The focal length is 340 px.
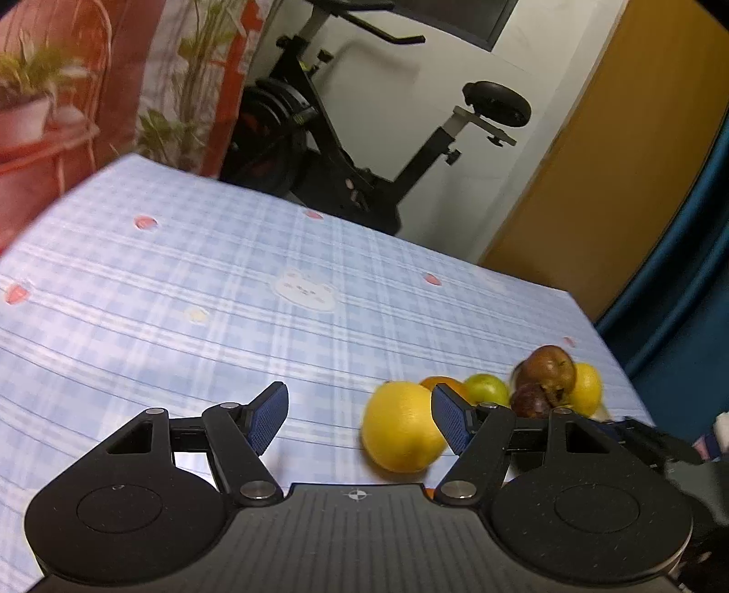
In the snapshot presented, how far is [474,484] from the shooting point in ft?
0.20

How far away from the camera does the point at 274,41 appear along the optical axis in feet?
3.42

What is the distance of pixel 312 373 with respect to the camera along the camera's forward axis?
9.91 inches

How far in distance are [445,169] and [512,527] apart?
50.63 inches

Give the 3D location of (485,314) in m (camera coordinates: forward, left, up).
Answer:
(0.422, -0.164, -0.006)

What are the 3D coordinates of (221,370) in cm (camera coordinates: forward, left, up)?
(22.1, 9.5, -4.2)

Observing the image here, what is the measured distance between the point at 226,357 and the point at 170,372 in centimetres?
4.4

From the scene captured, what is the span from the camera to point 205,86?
73.1cm

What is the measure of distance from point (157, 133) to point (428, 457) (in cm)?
93.8

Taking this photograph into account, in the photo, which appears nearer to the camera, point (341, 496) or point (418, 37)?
point (341, 496)

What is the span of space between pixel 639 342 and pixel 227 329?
776mm

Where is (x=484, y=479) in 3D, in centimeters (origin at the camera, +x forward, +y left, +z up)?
(6.3, -2.7, -3.6)

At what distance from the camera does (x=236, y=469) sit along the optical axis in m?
0.07

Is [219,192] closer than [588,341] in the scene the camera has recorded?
Yes

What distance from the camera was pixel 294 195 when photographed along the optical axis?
1.18 meters

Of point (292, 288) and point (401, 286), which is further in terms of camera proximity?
point (401, 286)

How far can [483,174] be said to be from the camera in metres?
1.14

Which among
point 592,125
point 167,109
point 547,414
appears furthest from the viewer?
point 167,109

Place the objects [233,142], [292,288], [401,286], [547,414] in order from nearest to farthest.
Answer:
[547,414]
[292,288]
[401,286]
[233,142]

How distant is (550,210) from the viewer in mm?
585

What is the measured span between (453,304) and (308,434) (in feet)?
0.85

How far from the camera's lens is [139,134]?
645 mm

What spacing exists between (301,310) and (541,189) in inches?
21.51
